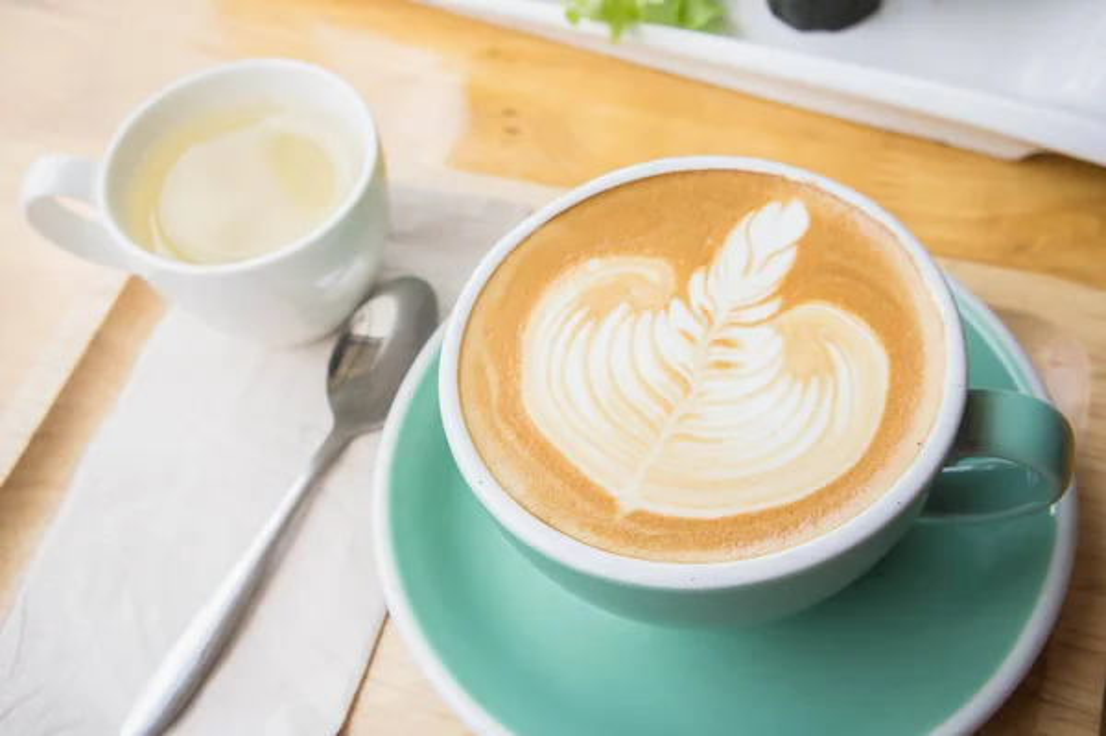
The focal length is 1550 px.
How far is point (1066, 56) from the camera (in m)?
0.453
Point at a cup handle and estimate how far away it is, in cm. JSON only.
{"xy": [1003, 460], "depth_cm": 31.7}
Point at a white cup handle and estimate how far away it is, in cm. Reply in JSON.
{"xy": [63, 216], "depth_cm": 39.4}
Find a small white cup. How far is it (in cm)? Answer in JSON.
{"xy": [247, 284], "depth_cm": 38.2}
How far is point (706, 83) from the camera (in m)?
0.473
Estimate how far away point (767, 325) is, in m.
0.330
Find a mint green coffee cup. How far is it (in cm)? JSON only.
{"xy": [837, 550], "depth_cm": 29.4}
